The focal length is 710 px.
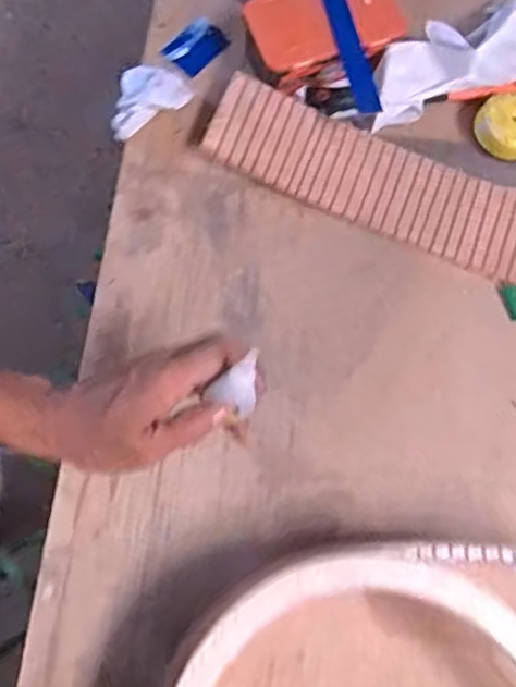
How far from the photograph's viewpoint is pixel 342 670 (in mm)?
598

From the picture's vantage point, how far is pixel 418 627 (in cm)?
60.3

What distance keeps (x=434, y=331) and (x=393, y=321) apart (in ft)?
0.127

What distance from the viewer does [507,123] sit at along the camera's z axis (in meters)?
0.688

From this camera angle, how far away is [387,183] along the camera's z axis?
0.684 metres

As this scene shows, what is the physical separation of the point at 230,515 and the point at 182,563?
0.055 meters

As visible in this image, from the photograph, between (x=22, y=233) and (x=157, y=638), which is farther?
(x=22, y=233)

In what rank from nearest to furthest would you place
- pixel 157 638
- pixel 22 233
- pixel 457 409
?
pixel 157 638 → pixel 457 409 → pixel 22 233

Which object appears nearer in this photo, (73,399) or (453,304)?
(73,399)

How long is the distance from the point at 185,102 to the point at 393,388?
328mm

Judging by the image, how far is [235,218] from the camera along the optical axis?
66.7 cm

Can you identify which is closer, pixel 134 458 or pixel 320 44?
pixel 134 458

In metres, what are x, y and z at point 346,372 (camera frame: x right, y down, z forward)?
(0.078, 0.024, 0.649)

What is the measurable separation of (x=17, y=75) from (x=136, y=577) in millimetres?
1294

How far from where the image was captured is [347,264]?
2.204 feet

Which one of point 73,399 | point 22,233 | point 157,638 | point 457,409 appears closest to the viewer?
point 73,399

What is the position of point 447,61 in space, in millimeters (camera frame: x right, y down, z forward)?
(184, -274, 680)

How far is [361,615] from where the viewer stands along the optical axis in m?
0.606

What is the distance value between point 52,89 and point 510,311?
3.970ft

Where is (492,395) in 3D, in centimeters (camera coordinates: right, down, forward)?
(20.8, 4.4, 66.0)

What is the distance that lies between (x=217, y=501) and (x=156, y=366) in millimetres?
189

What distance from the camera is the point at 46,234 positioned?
149.8cm

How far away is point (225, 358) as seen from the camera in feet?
1.548
